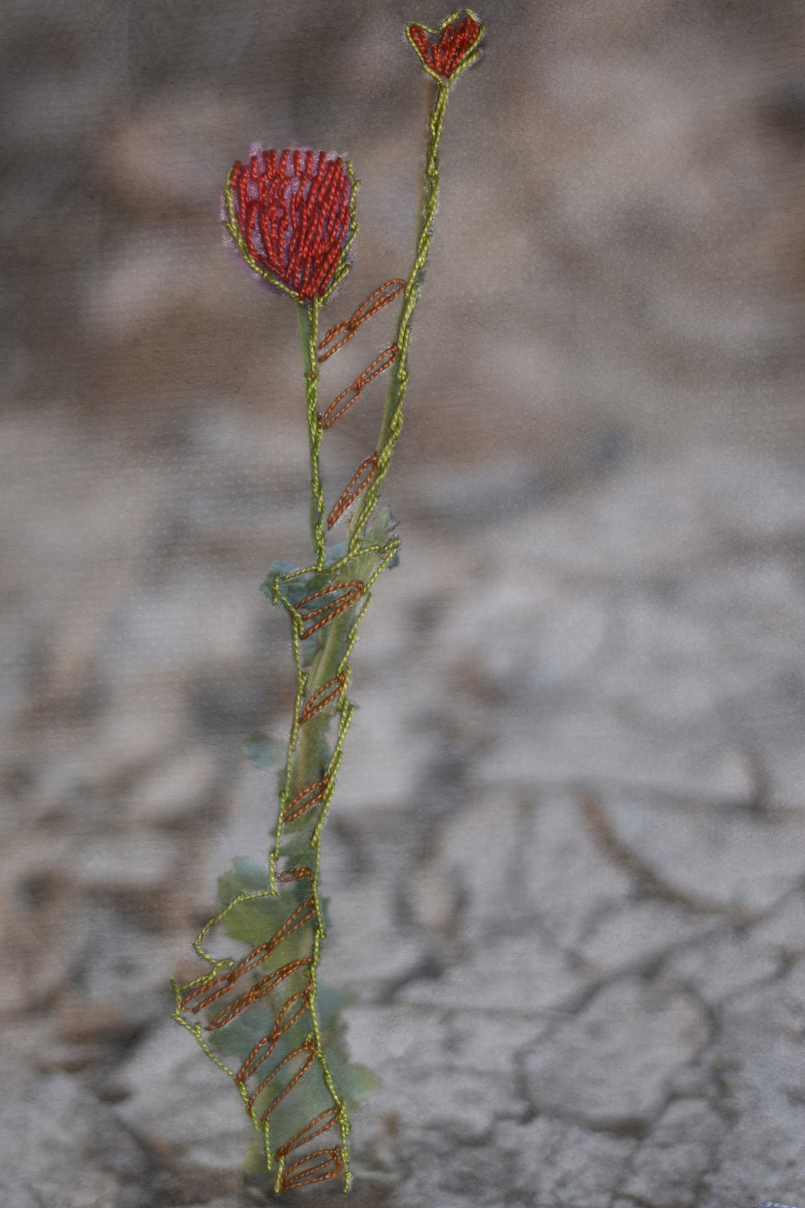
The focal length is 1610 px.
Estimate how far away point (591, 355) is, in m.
0.21
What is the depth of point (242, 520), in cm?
20.9
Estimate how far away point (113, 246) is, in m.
0.20
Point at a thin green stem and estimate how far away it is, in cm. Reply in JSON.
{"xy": [404, 319], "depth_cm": 19.6}
